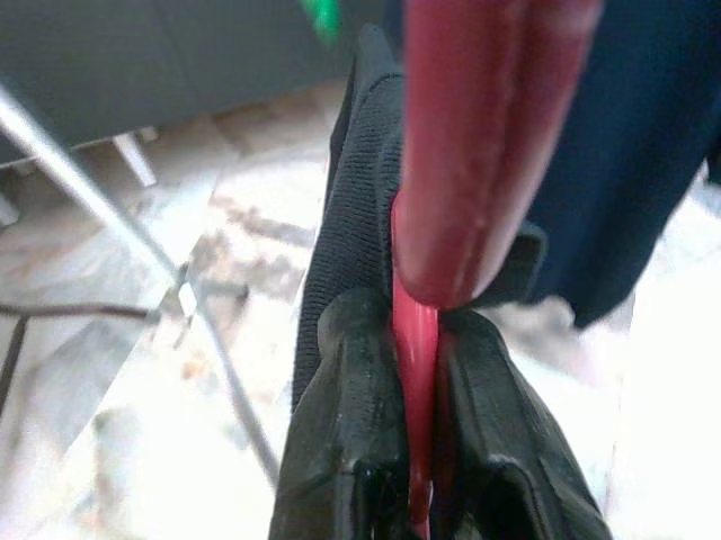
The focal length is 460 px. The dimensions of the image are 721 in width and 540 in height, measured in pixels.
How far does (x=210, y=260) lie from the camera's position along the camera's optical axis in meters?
1.090

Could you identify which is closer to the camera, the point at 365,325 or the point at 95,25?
the point at 365,325

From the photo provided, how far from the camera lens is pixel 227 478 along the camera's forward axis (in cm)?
77.2

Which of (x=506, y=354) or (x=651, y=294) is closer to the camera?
(x=506, y=354)

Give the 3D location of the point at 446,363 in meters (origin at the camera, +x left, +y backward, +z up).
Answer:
(-0.013, -0.069, -0.015)

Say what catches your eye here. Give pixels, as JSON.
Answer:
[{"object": "red hanger", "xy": [473, 146]}]

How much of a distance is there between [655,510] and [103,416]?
0.950m

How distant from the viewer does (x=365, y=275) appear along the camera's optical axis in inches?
4.14

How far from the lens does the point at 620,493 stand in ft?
2.220

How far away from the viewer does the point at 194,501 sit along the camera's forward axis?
2.479ft

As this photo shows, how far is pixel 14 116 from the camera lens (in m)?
0.351

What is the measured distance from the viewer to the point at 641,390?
76.7 cm

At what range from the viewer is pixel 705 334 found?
81.8 centimetres

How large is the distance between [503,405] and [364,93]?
101mm

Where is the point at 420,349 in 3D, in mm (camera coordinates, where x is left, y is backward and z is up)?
(-9, -73, -13)

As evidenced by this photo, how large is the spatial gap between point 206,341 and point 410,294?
0.605 meters

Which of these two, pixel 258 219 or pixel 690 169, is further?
pixel 258 219
